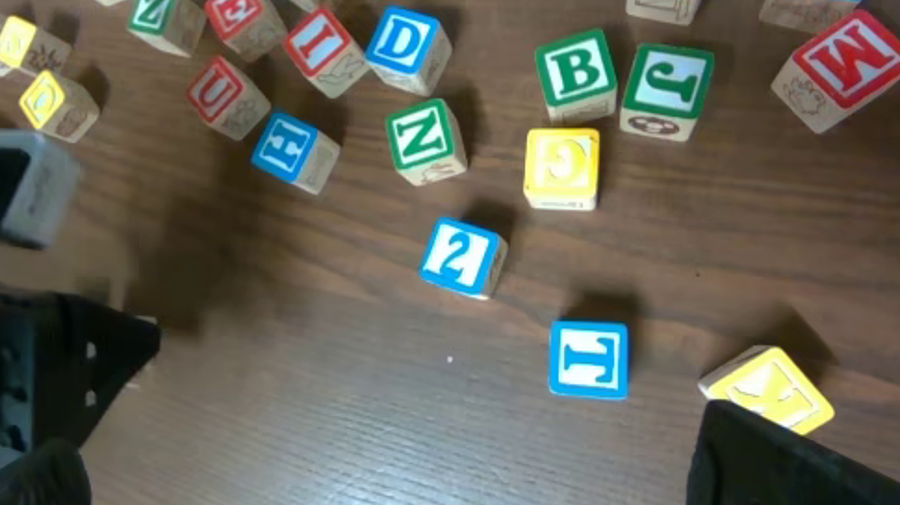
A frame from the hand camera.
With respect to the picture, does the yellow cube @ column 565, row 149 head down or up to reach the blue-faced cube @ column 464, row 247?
Down.

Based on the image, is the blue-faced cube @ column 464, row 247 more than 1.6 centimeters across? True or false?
True.

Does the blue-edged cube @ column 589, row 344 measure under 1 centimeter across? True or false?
False.

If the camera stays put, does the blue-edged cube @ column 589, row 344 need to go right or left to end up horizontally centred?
Left.

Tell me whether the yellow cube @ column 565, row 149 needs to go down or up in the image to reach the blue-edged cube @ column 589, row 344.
Down.

